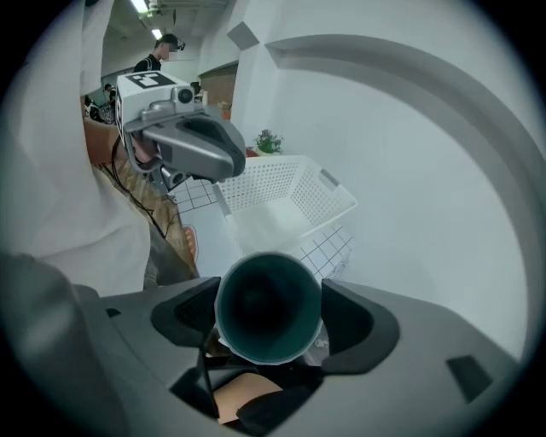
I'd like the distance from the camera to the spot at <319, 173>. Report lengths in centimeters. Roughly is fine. About 43 cm.
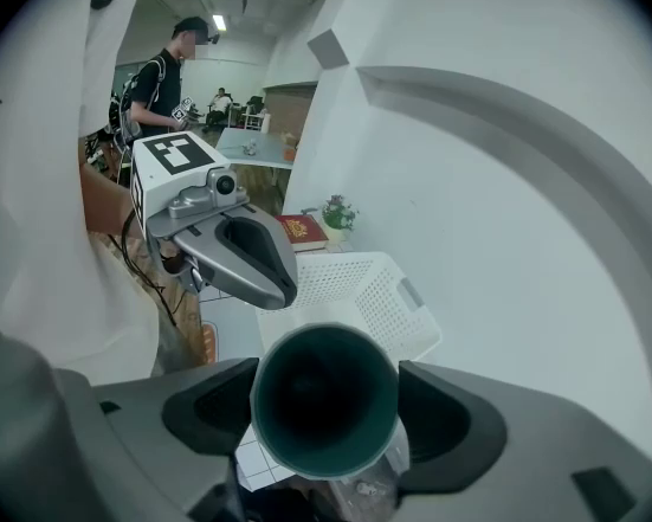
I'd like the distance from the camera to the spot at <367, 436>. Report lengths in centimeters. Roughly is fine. About 7 cm.
